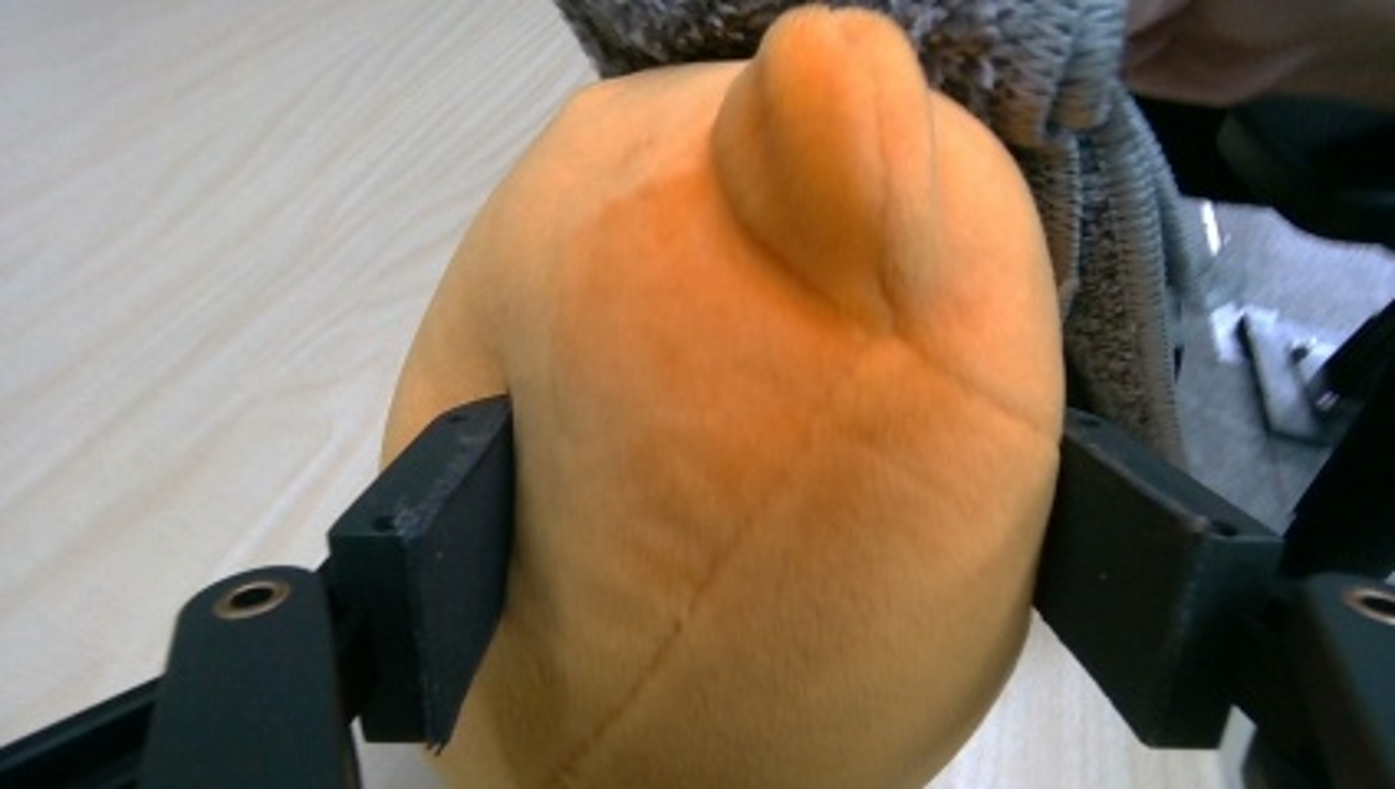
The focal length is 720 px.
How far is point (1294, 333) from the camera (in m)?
1.233
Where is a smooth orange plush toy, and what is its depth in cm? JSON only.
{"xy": [748, 290], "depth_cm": 7.4}
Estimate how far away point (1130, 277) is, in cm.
12.8
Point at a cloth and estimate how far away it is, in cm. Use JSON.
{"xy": [1018, 57], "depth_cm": 10.7}
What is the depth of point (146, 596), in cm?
16.5
